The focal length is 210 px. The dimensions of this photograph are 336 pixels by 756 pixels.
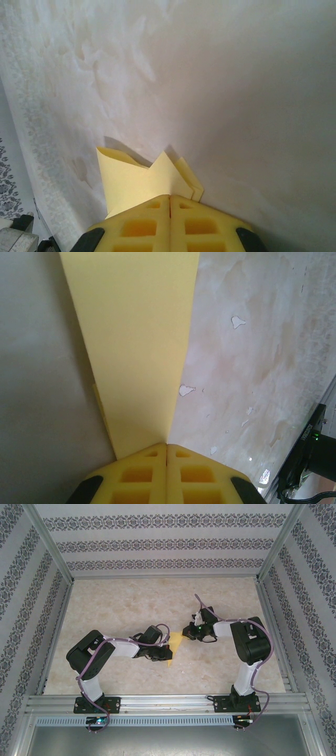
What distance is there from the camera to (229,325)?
112mm

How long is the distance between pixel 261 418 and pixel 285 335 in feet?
0.243

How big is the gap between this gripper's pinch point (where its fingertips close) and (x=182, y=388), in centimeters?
3.1

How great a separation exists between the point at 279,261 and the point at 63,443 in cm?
16.5

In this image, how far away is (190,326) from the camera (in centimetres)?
9.0

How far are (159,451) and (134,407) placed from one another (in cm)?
2.2

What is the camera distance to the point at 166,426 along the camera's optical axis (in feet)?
0.294

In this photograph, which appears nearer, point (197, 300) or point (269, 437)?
point (197, 300)

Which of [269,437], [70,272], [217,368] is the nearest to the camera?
[70,272]

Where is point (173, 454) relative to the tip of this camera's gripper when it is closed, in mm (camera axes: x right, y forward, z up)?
(3, -13, 5)

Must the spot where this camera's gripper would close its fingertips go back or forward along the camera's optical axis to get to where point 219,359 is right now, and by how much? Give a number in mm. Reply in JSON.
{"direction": "forward", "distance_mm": 19}

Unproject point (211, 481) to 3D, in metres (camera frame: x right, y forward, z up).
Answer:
(0.015, 0.067, -0.034)

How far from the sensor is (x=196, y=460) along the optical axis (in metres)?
0.075

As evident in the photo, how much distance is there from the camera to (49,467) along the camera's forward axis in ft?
0.200

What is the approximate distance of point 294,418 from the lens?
0.266 meters

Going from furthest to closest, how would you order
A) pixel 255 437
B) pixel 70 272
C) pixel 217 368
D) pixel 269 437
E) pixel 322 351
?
pixel 322 351 > pixel 269 437 > pixel 255 437 > pixel 217 368 > pixel 70 272

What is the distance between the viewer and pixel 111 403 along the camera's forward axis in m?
0.068

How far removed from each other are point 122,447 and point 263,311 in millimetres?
124

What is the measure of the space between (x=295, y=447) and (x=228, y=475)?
12.03 inches

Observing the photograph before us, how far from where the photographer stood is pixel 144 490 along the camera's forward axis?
0.195ft

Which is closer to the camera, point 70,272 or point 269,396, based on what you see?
point 70,272

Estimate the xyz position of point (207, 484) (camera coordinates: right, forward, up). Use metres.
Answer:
(0.013, 0.060, -0.031)

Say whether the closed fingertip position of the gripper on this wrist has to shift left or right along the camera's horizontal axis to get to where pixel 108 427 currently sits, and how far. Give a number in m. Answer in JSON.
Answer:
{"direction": "left", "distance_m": 0.020}

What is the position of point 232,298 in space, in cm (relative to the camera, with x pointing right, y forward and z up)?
(3.6, 10.8, 4.3)

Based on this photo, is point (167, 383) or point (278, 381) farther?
point (278, 381)

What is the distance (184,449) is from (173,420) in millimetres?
16

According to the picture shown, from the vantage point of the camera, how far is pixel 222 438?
13.5cm
